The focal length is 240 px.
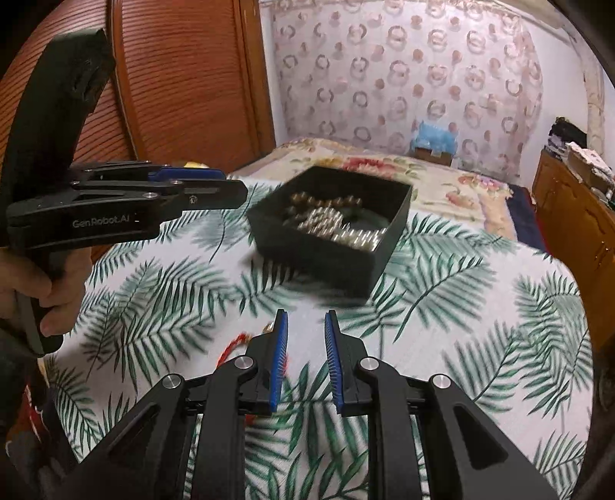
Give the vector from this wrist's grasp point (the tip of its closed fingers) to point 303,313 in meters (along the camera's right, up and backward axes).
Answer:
(-0.004, -0.009, -0.067)

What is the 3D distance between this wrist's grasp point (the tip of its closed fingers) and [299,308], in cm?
7.1

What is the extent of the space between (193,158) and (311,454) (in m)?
1.123

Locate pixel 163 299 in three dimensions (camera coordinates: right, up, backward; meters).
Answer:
(-0.154, -0.042, -0.219)

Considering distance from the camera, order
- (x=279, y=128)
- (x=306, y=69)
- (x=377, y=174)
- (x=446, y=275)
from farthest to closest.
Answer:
(x=279, y=128)
(x=306, y=69)
(x=377, y=174)
(x=446, y=275)

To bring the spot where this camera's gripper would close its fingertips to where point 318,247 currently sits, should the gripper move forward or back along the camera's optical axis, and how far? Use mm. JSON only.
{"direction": "forward", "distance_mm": 57}

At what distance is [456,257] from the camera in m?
0.223

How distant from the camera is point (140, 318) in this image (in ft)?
0.659

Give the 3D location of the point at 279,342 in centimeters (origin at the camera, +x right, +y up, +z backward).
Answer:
(-1.1, -3.5, -9.5)

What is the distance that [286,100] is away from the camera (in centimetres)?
188.6

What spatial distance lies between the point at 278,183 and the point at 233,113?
0.973 m

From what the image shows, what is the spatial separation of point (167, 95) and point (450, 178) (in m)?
1.350

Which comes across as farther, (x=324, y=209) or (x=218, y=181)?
(x=324, y=209)

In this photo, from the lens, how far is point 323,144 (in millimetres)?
1291

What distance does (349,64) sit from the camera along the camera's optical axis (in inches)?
56.00

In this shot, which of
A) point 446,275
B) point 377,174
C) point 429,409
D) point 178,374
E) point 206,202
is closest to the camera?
point 429,409

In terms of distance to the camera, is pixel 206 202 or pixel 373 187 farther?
pixel 373 187

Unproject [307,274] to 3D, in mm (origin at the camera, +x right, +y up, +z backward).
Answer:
(1, -13, -222)

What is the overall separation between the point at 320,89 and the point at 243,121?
103.8cm

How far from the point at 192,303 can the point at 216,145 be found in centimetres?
105.5

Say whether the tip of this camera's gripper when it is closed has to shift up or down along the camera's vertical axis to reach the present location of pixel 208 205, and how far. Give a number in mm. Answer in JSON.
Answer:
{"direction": "up", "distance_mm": 68}

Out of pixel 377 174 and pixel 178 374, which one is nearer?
pixel 178 374

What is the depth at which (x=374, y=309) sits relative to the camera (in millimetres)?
191

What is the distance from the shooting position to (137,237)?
0.079 m

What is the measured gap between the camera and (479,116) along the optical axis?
3.967 feet

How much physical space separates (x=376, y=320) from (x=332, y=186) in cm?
17.7

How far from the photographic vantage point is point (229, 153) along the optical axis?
1.115 m
